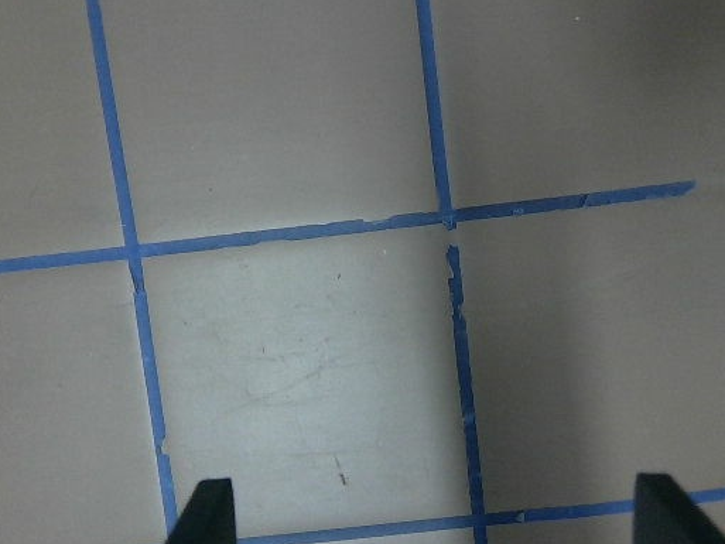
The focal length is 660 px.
the spot at 119,281 distance from lens: 50.1 cm
the spot at 664,539 distance from lens: 12.9 cm
the spot at 270,283 distance from lens: 49.7 cm
